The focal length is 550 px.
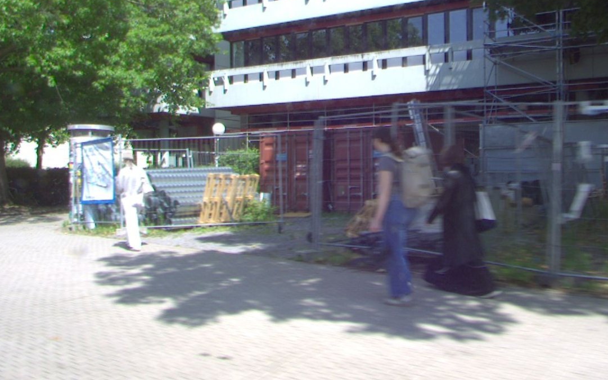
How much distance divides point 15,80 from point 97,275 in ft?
49.8

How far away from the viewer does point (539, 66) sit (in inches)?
971

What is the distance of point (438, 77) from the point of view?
89.7ft

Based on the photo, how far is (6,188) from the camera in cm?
2125

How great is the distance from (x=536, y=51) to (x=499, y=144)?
6.08 meters

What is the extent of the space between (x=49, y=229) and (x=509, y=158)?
17.4 meters

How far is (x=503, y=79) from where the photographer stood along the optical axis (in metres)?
25.6

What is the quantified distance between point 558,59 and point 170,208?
1958cm

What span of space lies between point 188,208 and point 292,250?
4104 mm

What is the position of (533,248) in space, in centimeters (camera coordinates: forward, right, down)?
(901, 386, 95)

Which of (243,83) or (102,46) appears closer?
(102,46)

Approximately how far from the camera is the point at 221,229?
13066 mm

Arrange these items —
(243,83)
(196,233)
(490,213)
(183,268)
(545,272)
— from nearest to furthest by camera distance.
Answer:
(490,213)
(545,272)
(183,268)
(196,233)
(243,83)

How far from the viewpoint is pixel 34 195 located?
22722mm

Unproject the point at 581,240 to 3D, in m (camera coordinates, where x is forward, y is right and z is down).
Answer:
(9.52, 4.97, 0.87)

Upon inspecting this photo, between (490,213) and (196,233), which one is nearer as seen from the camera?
(490,213)

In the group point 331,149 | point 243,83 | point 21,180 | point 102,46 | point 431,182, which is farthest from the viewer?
point 243,83

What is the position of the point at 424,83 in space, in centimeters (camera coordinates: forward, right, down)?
(2776, 622, -526)

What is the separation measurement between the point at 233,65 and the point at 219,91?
2100 mm

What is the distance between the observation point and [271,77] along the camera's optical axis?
34.3 metres

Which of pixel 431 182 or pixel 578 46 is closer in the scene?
pixel 431 182

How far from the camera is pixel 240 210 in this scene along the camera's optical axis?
14.2 metres

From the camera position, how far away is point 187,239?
11135 millimetres
